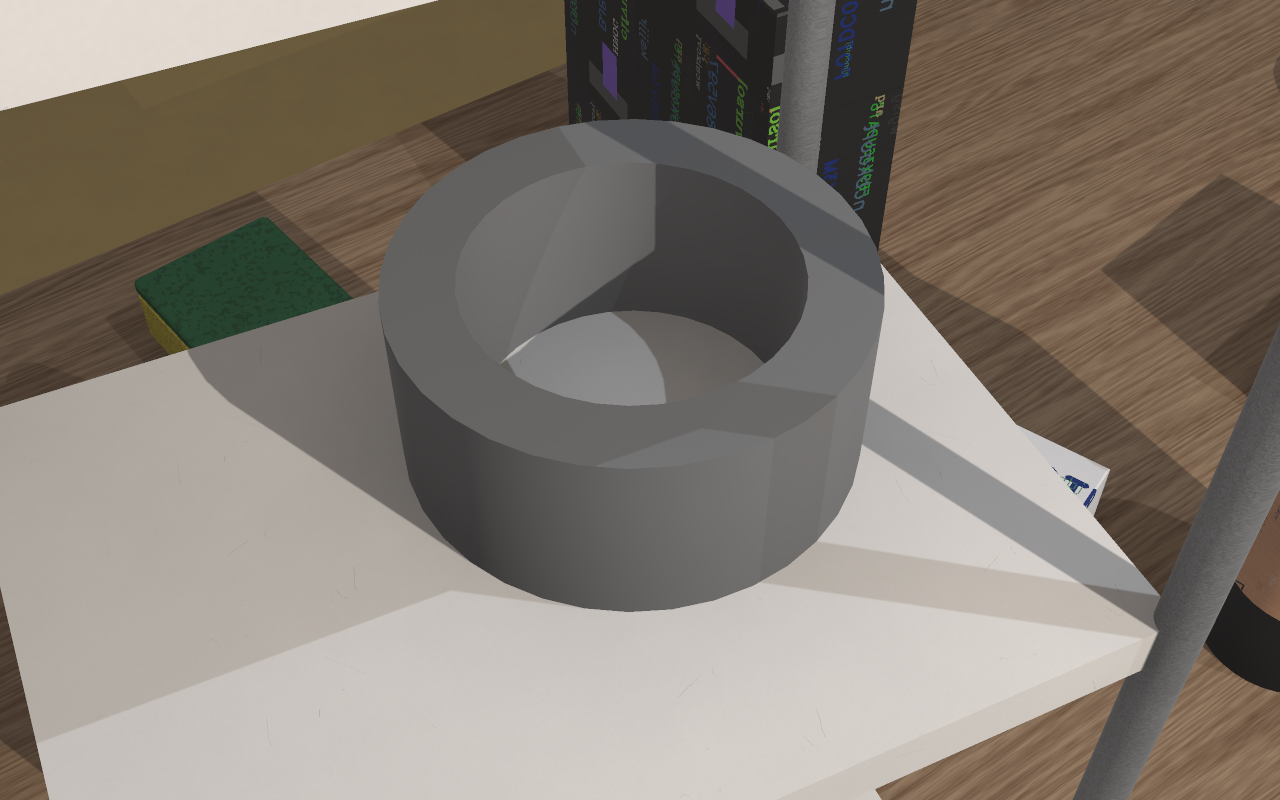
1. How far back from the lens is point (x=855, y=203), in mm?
625
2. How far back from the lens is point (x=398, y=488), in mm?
355
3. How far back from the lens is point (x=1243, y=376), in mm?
688
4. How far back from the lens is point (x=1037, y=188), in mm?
774
